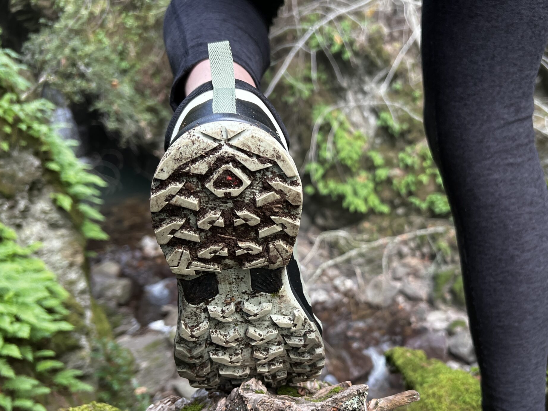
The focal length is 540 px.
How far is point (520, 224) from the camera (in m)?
0.41
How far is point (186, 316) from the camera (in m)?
0.41
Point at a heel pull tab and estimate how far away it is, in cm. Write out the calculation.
Position in the image: (222, 77)
Endpoints: (219, 42), (225, 112)
Span in pixels = √((225 − 219)² + (112 − 42)²) = 70 px
Actual span ≈ 5.2 cm
Depth = focal length × actual span / span in pixels = 540 × 5.2 / 70 = 40.1 cm
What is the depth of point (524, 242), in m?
0.41
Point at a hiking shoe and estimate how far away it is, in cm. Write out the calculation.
Position in the image: (233, 237)
Endpoints: (212, 44), (248, 377)
Span in pixels = √((248 − 212)² + (377 − 44)²) = 335 px
Actual span ≈ 24.3 cm
Depth = focal length × actual span / span in pixels = 540 × 24.3 / 335 = 39.2 cm
